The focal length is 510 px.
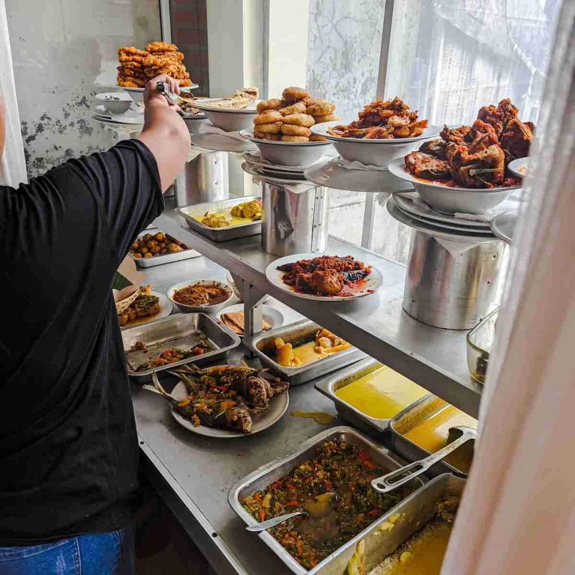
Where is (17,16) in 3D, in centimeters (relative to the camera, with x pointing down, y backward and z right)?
(-143, -268, -142)

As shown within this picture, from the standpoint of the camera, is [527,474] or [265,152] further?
[265,152]

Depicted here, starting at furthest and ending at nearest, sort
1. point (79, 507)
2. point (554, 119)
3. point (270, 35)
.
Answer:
1. point (270, 35)
2. point (79, 507)
3. point (554, 119)

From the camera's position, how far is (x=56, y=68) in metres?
2.88

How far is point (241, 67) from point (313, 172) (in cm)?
142

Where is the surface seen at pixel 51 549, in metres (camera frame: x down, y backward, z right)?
(0.59, -1.14, -0.53)

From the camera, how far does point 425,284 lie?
1.12m

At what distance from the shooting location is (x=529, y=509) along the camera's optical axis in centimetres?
48

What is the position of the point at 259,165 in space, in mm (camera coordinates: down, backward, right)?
(-352, -1466, -79)

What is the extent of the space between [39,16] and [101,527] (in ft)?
8.83

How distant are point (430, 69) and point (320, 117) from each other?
68cm

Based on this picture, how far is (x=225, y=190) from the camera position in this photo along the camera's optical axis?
2291mm

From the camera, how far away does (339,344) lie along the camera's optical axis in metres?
1.89

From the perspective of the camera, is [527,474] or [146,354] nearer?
[527,474]

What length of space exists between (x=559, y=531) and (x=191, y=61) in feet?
9.99

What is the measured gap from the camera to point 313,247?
5.16 feet

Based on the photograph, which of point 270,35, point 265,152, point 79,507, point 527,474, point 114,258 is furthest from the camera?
point 270,35

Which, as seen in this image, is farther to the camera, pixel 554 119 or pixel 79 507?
pixel 79 507

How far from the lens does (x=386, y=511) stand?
49.6 inches

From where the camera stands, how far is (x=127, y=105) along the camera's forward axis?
7.23 feet

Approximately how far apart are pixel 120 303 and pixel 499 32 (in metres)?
1.71

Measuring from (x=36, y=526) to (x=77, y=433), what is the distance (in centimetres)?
22

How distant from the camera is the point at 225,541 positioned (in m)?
1.22
